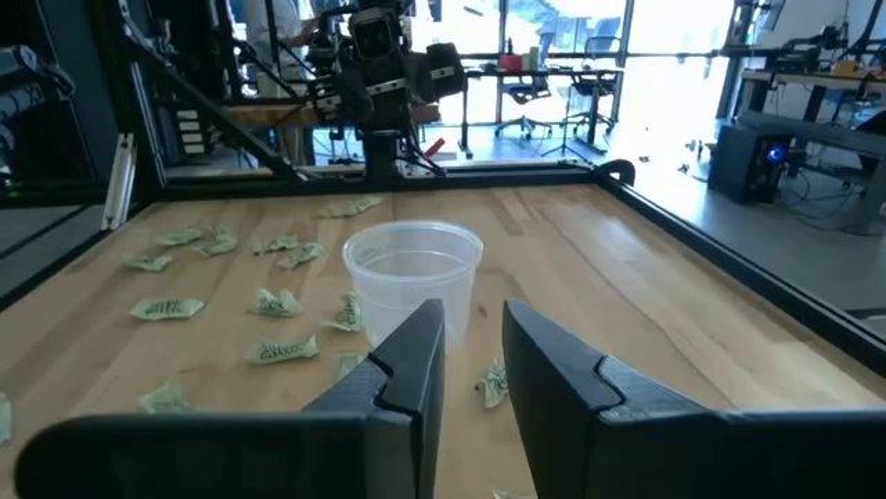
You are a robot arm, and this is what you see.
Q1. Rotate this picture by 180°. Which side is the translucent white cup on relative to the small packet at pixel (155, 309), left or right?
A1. left

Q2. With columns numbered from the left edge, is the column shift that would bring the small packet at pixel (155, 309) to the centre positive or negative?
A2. positive

